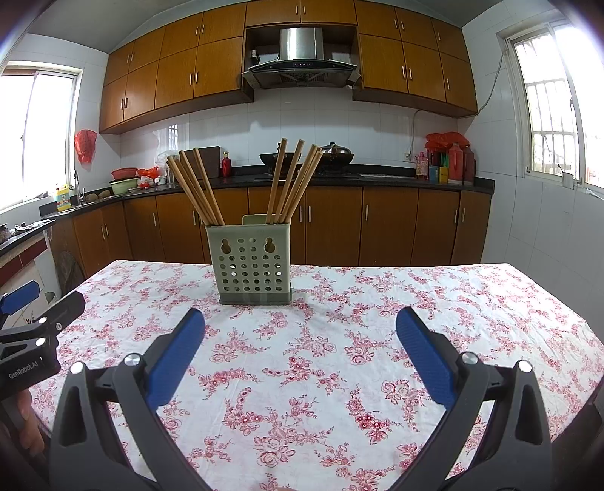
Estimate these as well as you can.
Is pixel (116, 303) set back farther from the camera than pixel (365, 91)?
No

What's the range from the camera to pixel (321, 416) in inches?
About 7.4 inches

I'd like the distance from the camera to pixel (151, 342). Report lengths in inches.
About 10.8 inches

